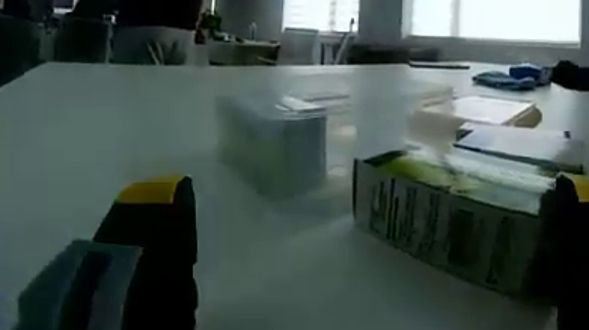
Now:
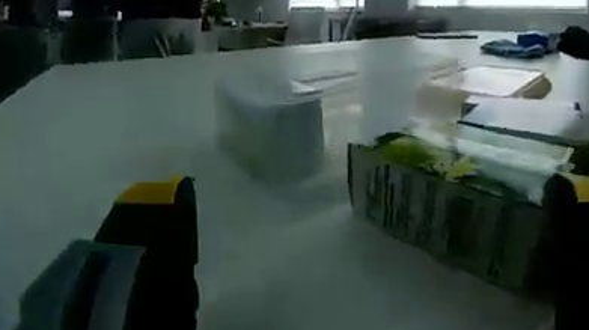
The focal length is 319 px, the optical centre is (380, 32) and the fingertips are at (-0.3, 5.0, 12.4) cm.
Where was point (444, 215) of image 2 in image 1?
[447, 227]
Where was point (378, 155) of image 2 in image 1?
[383, 171]
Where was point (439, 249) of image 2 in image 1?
[440, 261]
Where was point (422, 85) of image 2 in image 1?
[415, 111]
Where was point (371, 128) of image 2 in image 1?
[366, 149]
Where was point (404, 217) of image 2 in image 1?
[407, 230]
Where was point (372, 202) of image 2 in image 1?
[376, 216]
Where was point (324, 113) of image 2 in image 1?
[327, 131]
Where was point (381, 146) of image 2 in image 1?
[385, 163]
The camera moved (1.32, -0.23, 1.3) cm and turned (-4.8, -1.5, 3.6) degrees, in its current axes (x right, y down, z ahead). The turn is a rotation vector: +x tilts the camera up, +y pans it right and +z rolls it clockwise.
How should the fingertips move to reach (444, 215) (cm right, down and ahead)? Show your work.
Same point in image 1: (447, 227)
Lens distortion: too large to triangulate
Depth by eye: about 13.6 cm
Right of the camera: about 3.1 cm
Down from the camera: about 9.0 cm
Offset = (right, down, depth) - fingertips = (3.1, 9.0, 13.6) - (-0.3, 5.0, 12.4) = (3.4, 4.0, 1.2) cm
Between the fingers? no
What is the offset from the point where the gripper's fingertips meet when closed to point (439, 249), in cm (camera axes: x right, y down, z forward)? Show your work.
Same point in image 1: (440, 261)
Lens distortion: too large to triangulate
Depth by eye: about 13.9 cm
Right of the camera: about 3.1 cm
Down from the camera: about 11.5 cm
Offset = (right, down, depth) - fingertips = (3.1, 11.5, 13.9) - (-0.3, 5.0, 12.4) = (3.4, 6.5, 1.5) cm
Between the fingers? no
